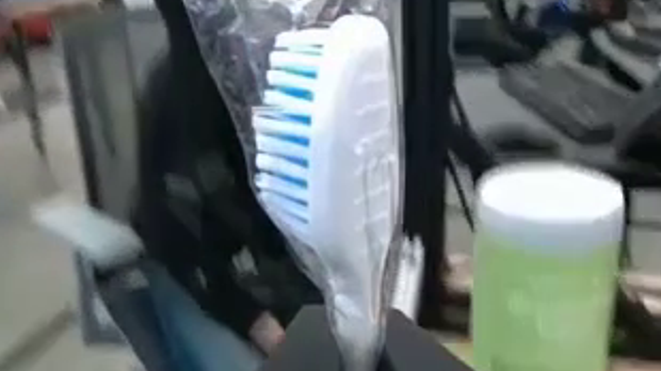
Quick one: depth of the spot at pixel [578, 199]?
20.6 inches.
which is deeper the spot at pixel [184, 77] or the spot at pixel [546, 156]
The spot at pixel [546, 156].
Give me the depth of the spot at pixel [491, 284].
21.3 inches.
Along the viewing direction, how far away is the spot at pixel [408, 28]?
24.9 inches.
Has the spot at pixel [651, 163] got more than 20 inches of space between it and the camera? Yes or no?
No.
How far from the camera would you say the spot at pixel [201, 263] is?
32.1 inches.
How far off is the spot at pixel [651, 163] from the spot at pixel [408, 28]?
15.3 inches.
